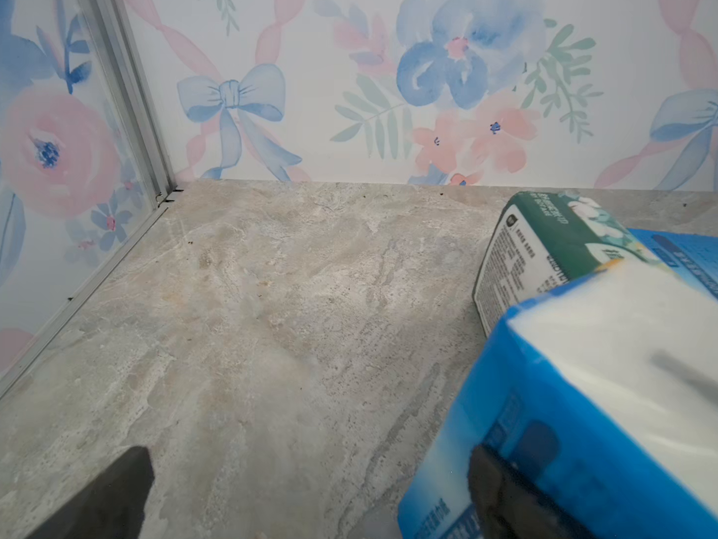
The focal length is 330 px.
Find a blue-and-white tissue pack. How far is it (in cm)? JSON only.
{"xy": [625, 389], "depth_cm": 6.5}
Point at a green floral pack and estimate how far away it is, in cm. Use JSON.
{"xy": [556, 235], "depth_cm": 17.5}
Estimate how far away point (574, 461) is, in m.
0.063
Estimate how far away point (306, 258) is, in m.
0.318
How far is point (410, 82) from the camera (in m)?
0.388
